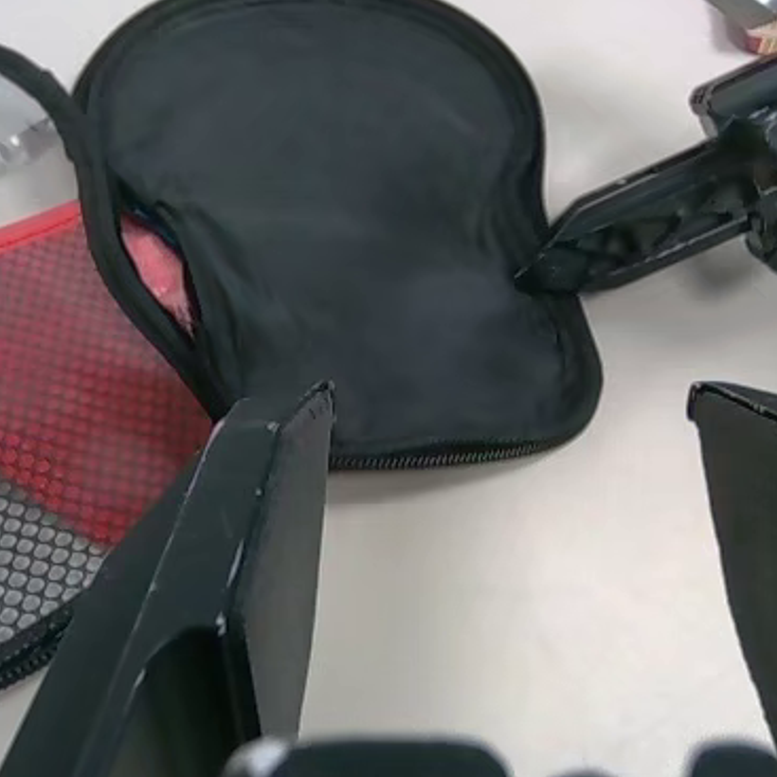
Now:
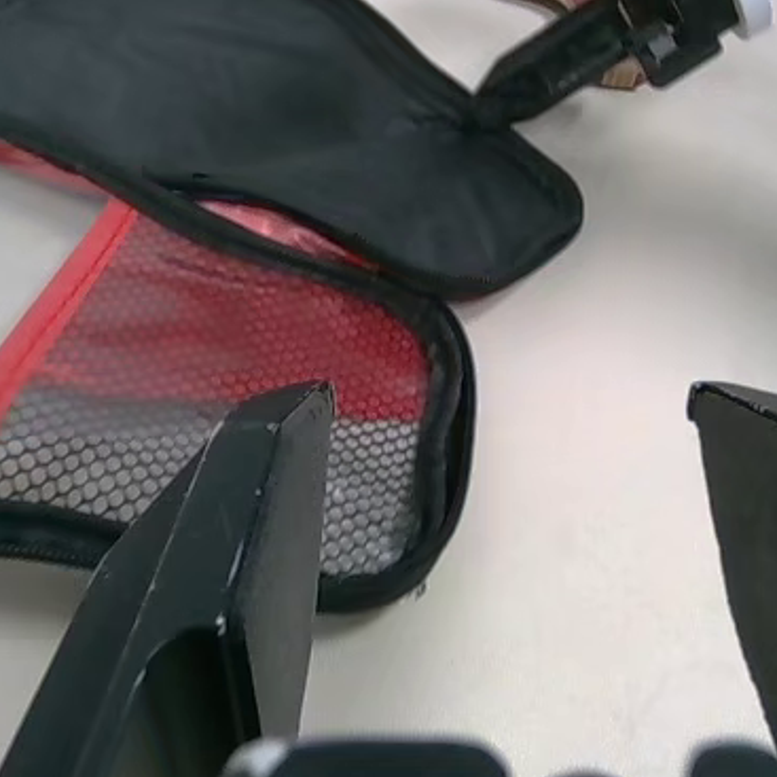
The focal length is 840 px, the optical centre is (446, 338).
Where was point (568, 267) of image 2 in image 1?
hidden
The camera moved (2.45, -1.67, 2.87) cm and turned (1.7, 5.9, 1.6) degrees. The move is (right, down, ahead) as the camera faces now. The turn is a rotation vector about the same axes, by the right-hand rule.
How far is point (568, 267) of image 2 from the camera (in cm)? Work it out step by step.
In image 1: hidden, so can't triangulate
Depth by eye ≈ 30.6 cm
